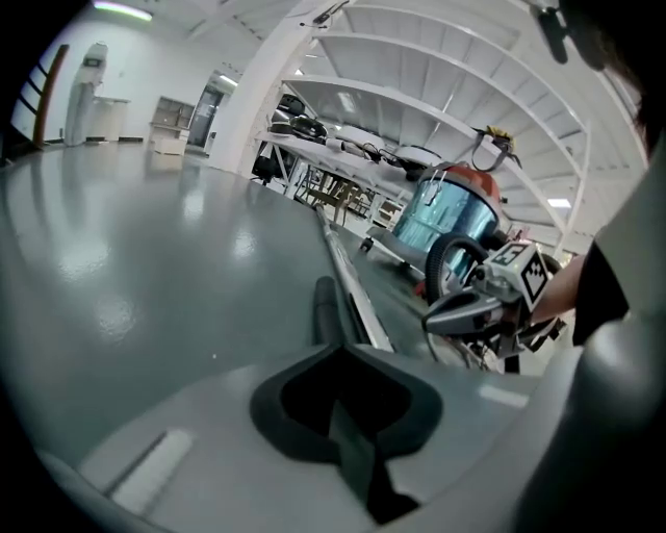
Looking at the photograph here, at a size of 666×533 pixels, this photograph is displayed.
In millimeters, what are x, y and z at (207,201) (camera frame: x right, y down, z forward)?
(-353, -179, 343)

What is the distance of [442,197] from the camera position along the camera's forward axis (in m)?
0.367

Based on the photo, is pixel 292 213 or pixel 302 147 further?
pixel 302 147

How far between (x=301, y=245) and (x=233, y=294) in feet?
0.690

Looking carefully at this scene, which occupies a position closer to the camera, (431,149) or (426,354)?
(426,354)

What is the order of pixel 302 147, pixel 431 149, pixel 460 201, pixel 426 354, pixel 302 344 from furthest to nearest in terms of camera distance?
pixel 431 149 > pixel 302 147 > pixel 460 201 > pixel 426 354 > pixel 302 344

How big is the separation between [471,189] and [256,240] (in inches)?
21.18

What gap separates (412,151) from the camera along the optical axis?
0.608 metres

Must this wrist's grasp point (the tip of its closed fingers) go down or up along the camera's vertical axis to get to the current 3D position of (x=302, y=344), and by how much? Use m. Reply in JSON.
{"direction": "down", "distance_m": 0.030}

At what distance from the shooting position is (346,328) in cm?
19.0

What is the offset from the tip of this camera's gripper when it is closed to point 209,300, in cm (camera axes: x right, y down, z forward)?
(-15.0, -1.6, 3.7)

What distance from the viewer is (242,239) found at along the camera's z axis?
271mm

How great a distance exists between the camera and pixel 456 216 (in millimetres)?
351

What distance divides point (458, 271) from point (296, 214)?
0.551 m

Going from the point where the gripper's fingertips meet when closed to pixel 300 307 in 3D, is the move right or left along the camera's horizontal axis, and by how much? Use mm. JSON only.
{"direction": "left", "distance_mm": 55}

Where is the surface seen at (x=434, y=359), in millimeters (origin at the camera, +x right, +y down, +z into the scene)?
(172, 163, 225)

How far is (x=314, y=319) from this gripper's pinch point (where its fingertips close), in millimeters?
88

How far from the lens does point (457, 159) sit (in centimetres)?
75.1

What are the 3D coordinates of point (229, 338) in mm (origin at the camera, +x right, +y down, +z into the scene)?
(-102, 69, 126)

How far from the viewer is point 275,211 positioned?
19.17 inches

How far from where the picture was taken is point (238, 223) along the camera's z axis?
0.317 meters

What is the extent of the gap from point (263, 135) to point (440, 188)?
97.7cm

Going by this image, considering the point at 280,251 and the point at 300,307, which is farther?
the point at 280,251

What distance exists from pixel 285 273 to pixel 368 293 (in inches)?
6.84

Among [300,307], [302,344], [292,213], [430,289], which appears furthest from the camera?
[292,213]

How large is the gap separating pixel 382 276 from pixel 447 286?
0.172m

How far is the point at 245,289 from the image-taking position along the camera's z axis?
0.183 metres
